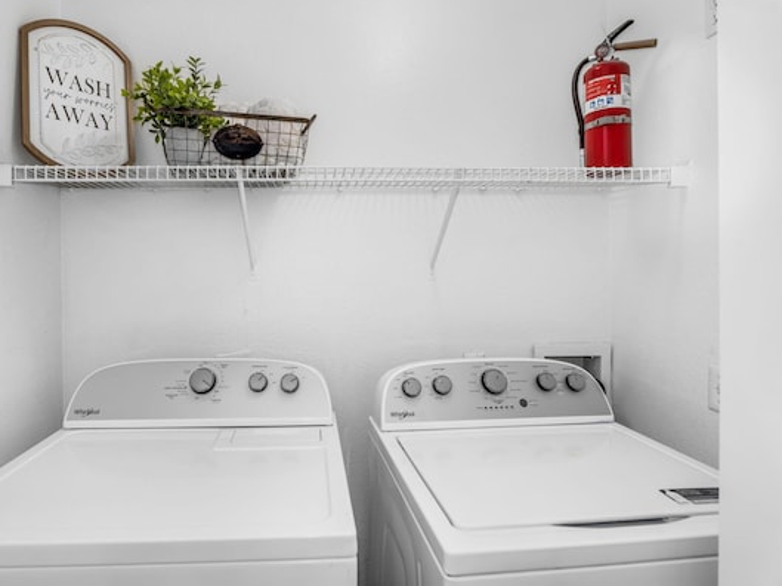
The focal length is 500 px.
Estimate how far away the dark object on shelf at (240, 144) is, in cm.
131.4
